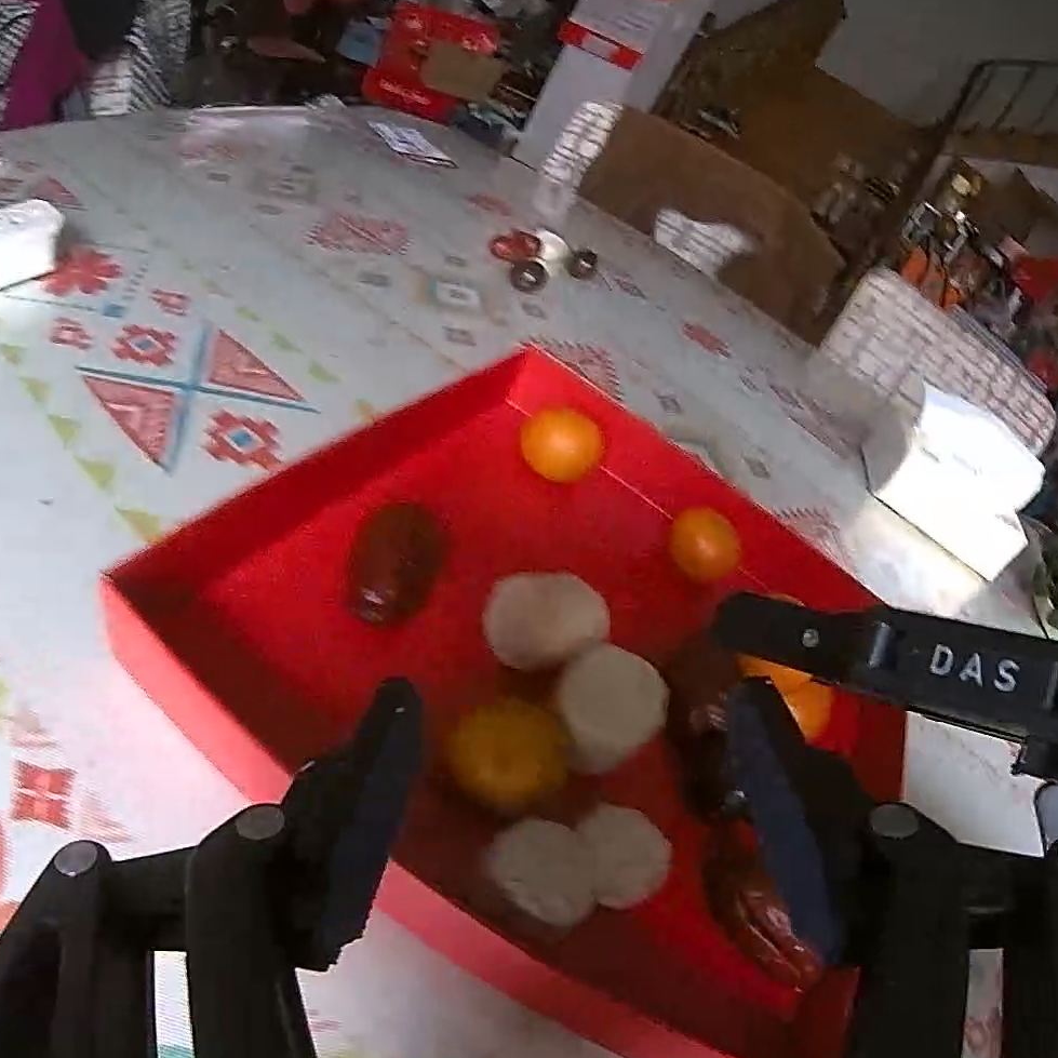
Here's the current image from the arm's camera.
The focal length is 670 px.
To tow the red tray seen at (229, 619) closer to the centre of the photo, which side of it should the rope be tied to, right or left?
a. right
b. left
a.
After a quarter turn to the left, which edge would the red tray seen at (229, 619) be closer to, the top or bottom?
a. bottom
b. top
a.
